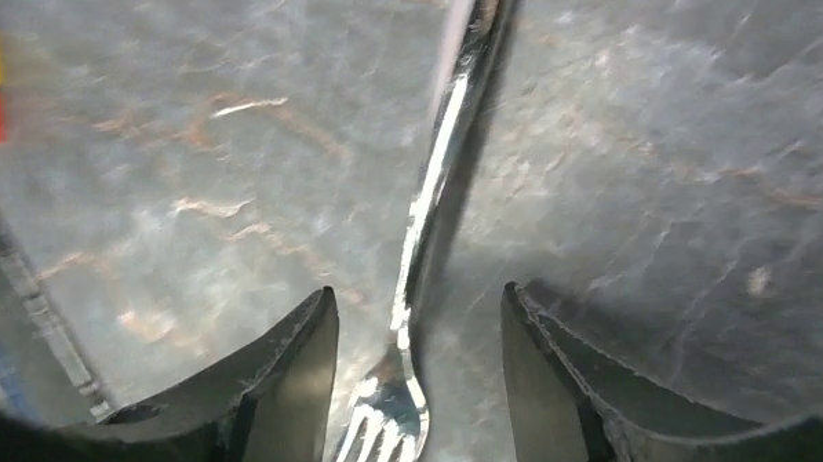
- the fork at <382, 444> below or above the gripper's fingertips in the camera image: Below.
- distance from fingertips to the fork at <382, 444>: 6 cm.
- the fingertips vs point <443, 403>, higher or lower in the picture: Higher.
